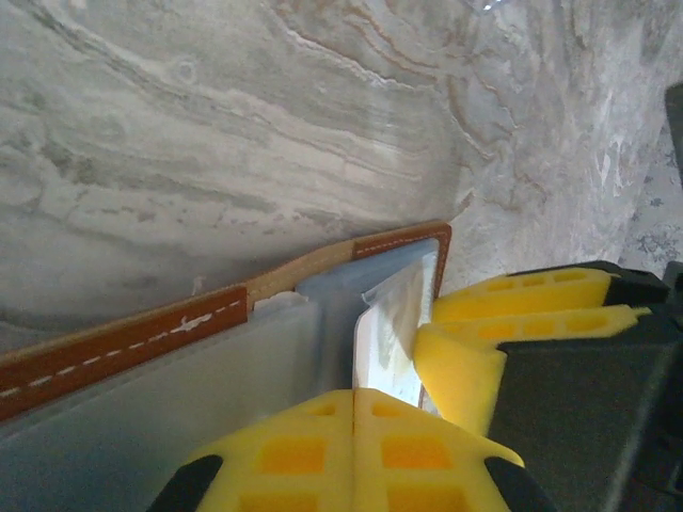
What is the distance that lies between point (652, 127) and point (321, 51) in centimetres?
48.1

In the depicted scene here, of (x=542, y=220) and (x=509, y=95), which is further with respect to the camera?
(x=542, y=220)

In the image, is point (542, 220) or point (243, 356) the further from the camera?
point (542, 220)

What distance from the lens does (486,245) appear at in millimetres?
192

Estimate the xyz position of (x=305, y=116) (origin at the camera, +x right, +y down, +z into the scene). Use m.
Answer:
(-0.009, -0.031, 0.093)

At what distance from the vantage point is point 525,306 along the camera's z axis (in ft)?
0.476

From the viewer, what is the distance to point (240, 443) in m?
0.067

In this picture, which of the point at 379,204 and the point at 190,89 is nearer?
the point at 190,89

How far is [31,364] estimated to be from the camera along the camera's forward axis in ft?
0.203

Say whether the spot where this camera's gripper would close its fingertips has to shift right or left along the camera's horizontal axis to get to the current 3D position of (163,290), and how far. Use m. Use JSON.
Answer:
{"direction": "left", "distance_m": 0.036}

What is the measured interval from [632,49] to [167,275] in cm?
33.7

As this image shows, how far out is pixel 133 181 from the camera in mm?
70

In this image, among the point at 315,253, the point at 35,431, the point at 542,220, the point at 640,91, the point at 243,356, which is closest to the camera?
the point at 35,431

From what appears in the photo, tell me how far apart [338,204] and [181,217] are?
0.141 feet

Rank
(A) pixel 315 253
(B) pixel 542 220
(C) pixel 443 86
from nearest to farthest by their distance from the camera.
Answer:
1. (A) pixel 315 253
2. (C) pixel 443 86
3. (B) pixel 542 220

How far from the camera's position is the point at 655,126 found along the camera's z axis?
0.443m

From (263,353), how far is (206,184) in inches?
1.41

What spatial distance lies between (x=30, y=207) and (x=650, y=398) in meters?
0.126

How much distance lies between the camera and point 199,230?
82 millimetres

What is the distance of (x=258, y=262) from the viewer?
0.096m

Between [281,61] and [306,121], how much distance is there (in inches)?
0.55

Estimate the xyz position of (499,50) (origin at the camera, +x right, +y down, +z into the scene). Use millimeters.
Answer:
(55, -74, 149)

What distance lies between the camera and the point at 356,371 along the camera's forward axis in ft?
0.315

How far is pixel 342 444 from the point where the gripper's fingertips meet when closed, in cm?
2.7

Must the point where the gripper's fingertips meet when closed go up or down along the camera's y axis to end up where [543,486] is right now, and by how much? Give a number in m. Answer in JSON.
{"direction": "down", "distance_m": 0.025}

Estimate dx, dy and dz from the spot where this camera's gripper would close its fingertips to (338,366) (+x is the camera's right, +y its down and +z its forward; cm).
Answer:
(-0.3, -0.9, 0.8)

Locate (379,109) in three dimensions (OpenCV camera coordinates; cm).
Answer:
(0.9, -3.9, 11.1)
